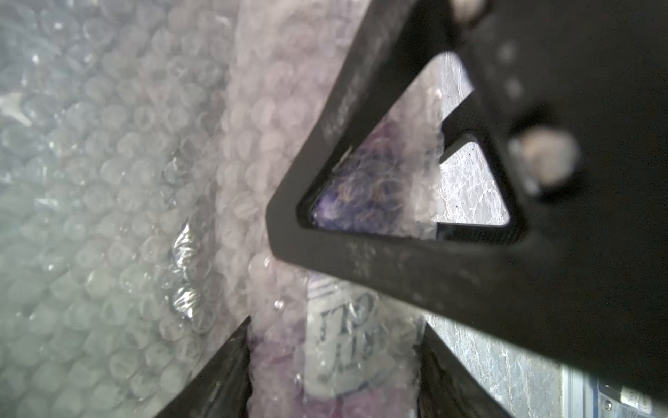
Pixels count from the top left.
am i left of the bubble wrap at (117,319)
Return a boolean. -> False
